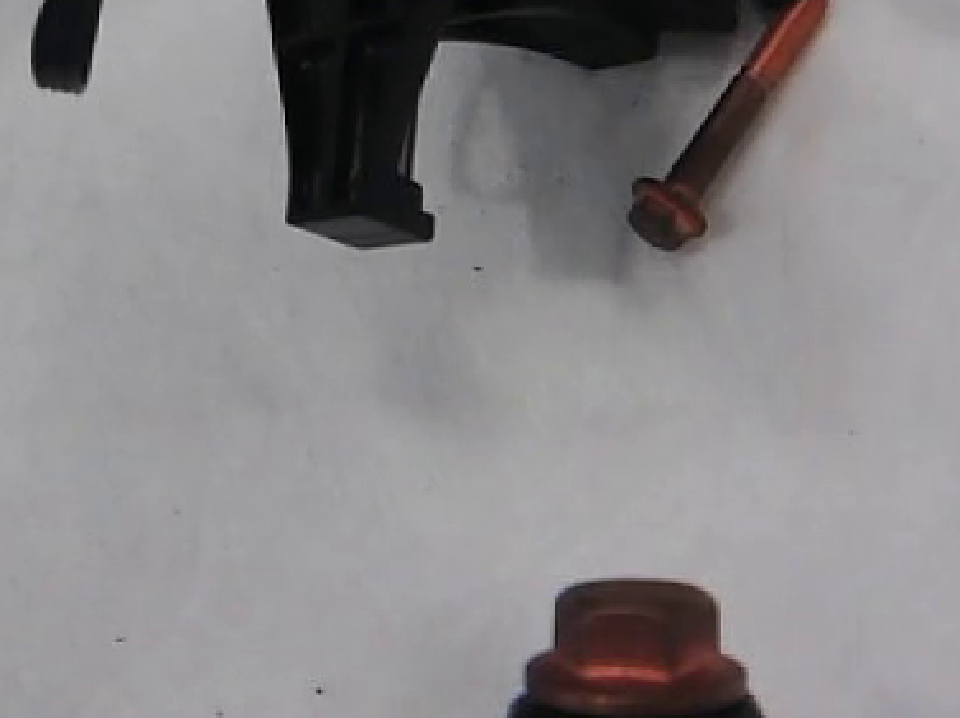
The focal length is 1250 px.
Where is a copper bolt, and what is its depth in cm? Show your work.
Position in the image: (640, 642)
Edge pixels: (546, 649), (721, 649)
Apparent size = 721 - 546 = 175 px
Real size ~ 1.5 cm
Distance from the camera = focal length * real size / apparent size = 1250 * 1.5 / 175 = 10.7 cm
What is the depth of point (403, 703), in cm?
29.3
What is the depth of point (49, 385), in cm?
31.0
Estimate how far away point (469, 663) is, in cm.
29.4
